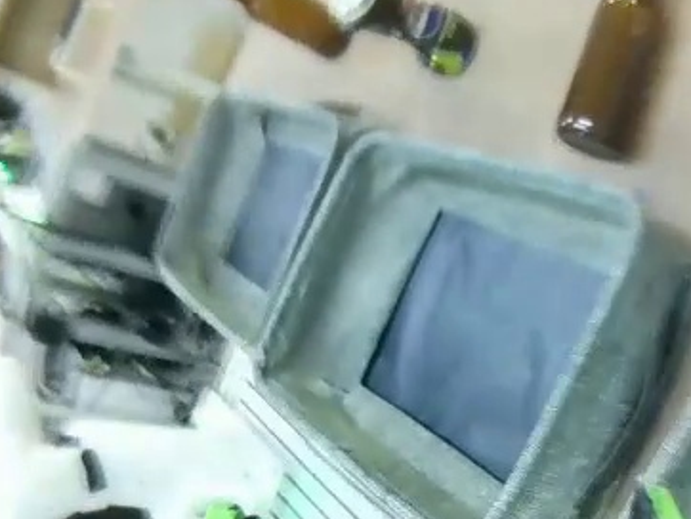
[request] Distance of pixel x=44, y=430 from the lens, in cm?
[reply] Pixel x=44, y=430 sits about 75.8 centimeters away.
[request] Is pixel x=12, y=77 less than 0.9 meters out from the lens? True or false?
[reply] False
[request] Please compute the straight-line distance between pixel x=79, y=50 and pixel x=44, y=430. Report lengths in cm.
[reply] About 163.8 centimeters, straight-line.
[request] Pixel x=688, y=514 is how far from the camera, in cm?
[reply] About 34.7 centimeters.
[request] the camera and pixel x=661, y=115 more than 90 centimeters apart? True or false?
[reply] False
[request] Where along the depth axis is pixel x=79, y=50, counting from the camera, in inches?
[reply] About 80.9 inches.
